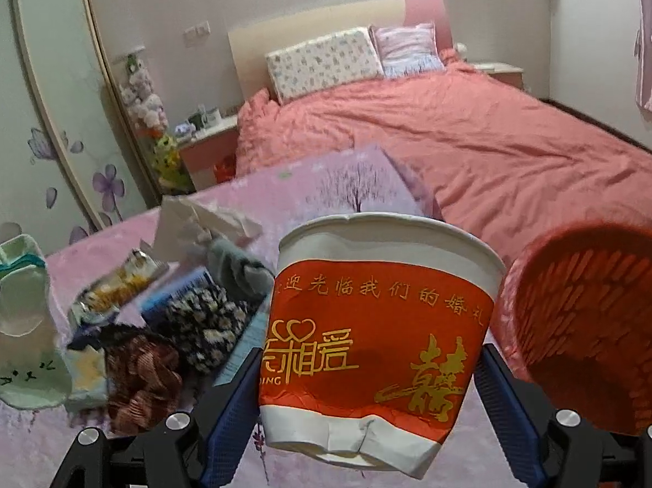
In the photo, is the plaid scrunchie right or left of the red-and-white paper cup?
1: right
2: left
2

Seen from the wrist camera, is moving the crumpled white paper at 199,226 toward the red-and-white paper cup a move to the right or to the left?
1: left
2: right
2

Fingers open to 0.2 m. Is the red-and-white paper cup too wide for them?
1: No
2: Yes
1

